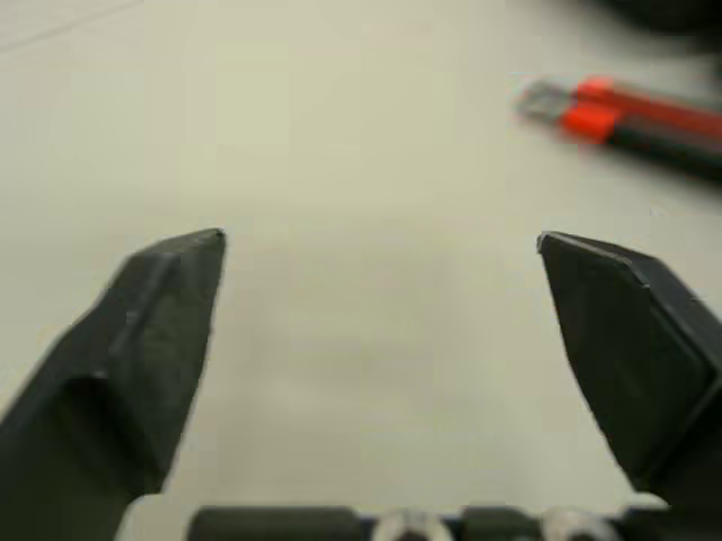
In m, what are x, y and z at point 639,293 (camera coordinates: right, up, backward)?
(0.041, -0.003, -0.065)

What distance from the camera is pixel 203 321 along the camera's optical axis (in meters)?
0.081

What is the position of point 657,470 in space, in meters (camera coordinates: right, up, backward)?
(0.043, -0.029, -0.063)

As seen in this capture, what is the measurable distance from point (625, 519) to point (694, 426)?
16mm

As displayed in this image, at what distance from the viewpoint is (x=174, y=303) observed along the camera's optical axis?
6.9 cm

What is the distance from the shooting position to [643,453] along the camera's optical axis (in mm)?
64

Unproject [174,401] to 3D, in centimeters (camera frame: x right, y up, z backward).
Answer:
(-2.9, -2.0, -6.8)

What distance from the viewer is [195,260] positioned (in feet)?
0.259

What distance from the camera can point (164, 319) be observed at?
2.57 inches

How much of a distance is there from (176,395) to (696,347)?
0.074 meters

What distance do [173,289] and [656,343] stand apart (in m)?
0.071

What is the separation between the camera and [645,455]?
64 mm

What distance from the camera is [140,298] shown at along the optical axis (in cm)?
6.2

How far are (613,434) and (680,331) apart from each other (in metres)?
0.022

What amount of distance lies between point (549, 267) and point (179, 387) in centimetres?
7.5

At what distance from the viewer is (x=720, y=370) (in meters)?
0.053

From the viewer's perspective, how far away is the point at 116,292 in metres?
0.063
